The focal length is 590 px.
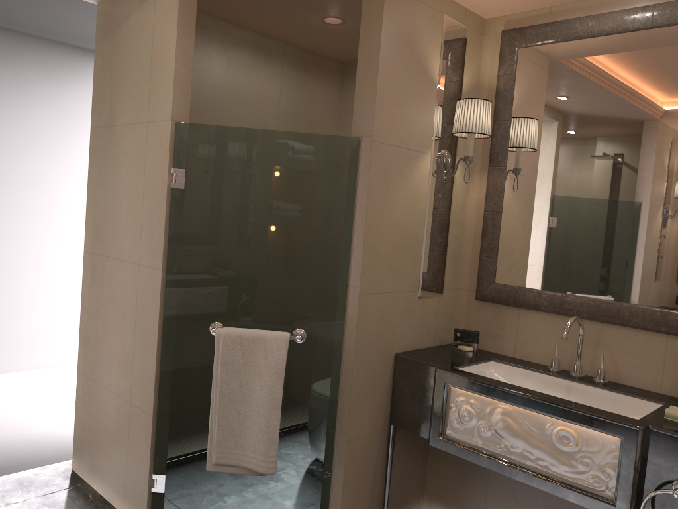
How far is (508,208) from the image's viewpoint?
9.25 ft

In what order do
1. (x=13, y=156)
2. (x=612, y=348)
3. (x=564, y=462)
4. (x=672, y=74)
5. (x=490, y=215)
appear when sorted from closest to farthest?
(x=564, y=462) < (x=672, y=74) < (x=612, y=348) < (x=490, y=215) < (x=13, y=156)

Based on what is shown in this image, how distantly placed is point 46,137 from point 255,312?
7.63 feet

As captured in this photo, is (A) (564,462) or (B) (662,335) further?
(B) (662,335)

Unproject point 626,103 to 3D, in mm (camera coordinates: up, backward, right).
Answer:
(629, -2452, 1199)

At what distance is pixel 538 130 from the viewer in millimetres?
2717

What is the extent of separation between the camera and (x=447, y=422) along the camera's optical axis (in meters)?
2.46

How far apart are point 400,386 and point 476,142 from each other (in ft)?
4.17

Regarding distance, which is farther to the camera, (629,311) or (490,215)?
(490,215)

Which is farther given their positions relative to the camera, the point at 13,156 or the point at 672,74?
the point at 13,156

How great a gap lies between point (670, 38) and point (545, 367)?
1457mm

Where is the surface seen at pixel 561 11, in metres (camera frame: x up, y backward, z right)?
(1.10, -2.67, 1.01)

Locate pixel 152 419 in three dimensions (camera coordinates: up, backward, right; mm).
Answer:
(-714, -2537, -805)

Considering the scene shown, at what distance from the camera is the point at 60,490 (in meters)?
2.89

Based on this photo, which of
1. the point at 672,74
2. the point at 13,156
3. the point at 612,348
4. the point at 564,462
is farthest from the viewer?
the point at 13,156

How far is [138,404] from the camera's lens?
2.63 metres

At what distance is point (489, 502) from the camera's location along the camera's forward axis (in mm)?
2735

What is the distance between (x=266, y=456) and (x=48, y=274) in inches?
128

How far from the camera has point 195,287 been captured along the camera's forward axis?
5.63 meters

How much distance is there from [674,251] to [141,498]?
97.2 inches

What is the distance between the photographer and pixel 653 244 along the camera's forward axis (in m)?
2.37

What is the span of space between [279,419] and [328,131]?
2.18 metres

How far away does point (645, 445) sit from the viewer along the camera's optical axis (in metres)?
1.93
